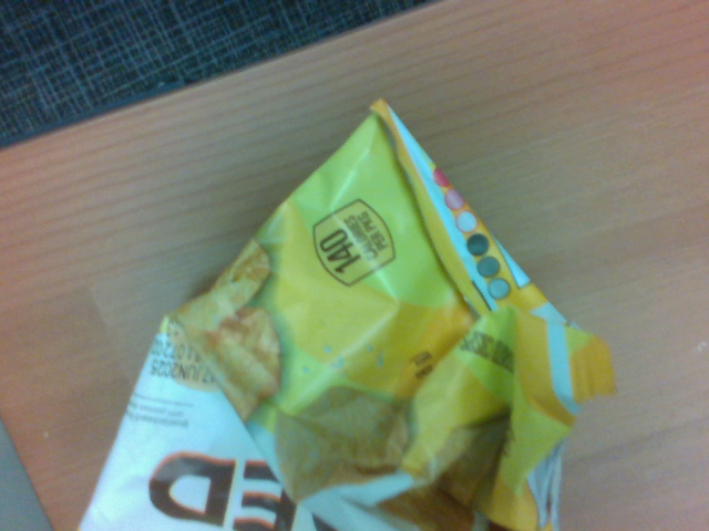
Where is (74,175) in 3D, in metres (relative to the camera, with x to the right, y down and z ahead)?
(-0.070, -0.021, 0.168)

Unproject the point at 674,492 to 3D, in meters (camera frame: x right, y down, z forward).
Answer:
(0.086, 0.063, 0.182)

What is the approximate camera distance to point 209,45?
0.600 meters

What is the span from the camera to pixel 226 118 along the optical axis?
16.6 centimetres

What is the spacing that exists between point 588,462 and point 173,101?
14.0cm

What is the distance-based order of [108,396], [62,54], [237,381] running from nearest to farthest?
1. [237,381]
2. [108,396]
3. [62,54]

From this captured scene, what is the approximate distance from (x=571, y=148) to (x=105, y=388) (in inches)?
5.28

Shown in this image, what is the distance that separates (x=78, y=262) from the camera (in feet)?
0.563

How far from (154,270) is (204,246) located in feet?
0.047

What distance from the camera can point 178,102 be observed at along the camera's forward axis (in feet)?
0.541

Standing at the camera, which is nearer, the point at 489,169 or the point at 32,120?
the point at 489,169

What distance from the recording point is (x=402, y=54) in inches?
6.48

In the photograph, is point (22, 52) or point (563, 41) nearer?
point (563, 41)

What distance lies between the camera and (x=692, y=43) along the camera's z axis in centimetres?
16.3

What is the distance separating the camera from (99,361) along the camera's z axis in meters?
0.176

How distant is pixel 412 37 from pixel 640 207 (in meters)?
0.070

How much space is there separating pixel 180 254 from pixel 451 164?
2.87 inches

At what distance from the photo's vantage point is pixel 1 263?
171 mm

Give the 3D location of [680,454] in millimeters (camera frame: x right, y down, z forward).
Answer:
(85, 51, 177)

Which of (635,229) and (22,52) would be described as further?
(22,52)

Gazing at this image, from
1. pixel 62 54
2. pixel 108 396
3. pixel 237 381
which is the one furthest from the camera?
pixel 62 54

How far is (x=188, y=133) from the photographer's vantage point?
16.6 cm

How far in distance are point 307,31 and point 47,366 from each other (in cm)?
48.5
